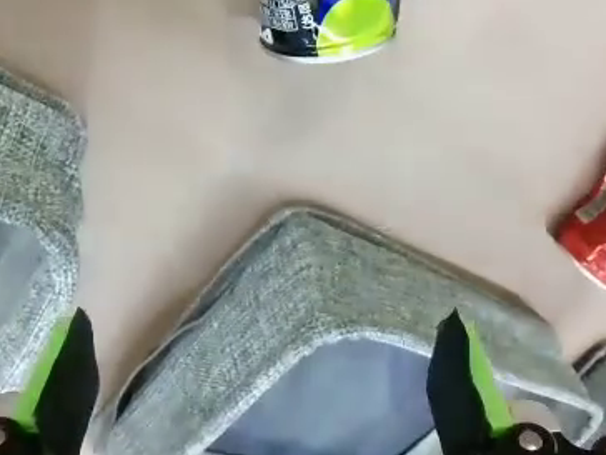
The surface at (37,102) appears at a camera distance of 20.4 cm.
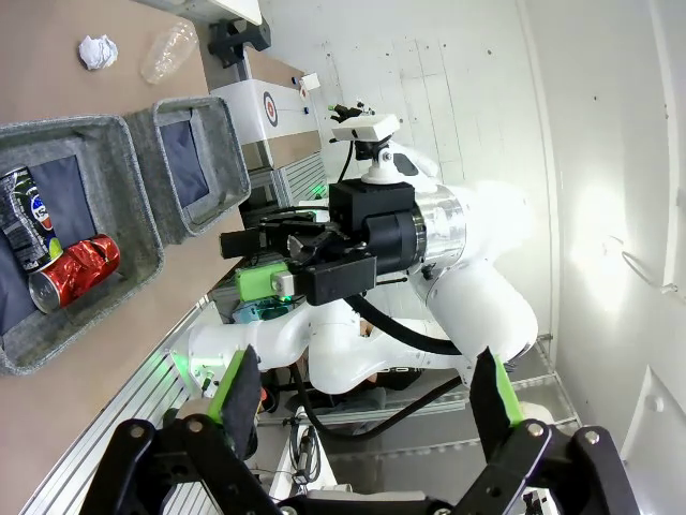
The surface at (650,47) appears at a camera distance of 137.7 cm.
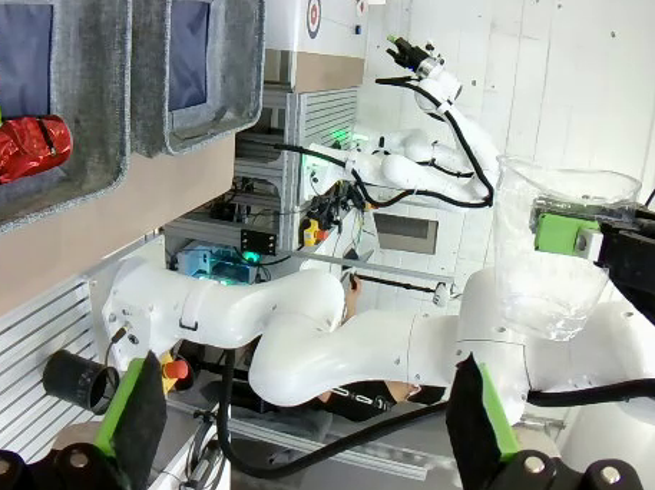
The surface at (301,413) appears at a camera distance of 277.0 cm.
